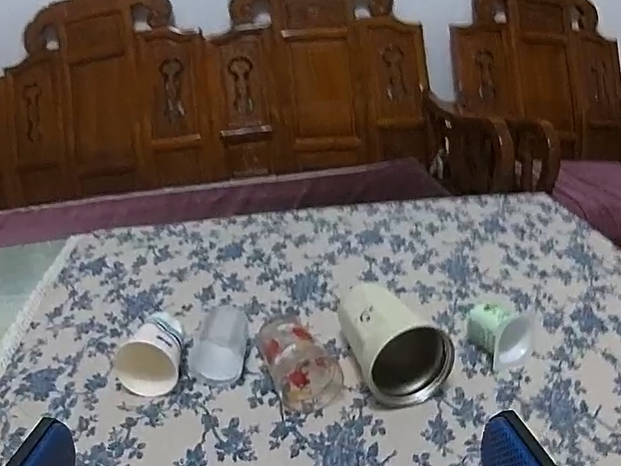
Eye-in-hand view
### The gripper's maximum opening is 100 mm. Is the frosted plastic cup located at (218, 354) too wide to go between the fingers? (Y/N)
N

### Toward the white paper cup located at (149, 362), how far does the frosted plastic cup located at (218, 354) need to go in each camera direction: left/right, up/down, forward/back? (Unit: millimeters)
left: 73 mm, down: 8 mm, back: 9 mm

